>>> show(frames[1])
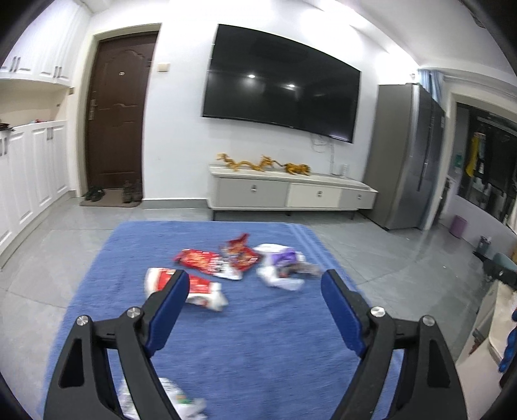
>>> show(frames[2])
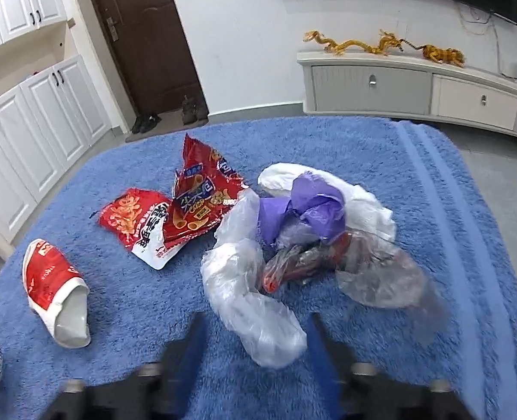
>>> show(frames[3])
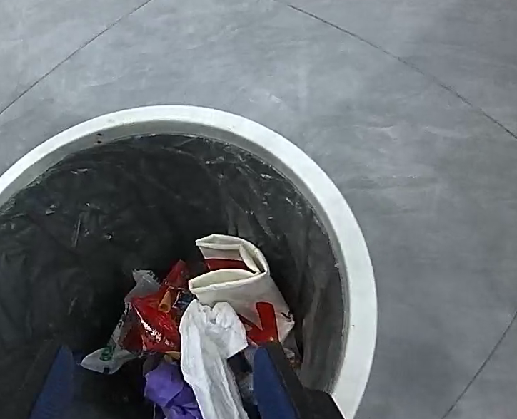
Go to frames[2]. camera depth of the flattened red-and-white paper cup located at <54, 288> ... 0.138 m
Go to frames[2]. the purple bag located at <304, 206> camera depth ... 0.140 m
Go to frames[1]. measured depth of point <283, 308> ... 0.335 m
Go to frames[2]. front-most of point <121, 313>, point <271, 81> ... point <121, 313>
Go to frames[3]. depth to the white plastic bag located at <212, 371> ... 0.269 m
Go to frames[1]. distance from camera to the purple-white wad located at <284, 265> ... 0.405 m
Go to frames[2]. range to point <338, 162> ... 0.238 m
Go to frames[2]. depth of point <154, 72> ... 1.956 m
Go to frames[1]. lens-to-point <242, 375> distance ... 0.208 m
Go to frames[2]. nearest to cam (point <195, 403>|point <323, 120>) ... point <195, 403>
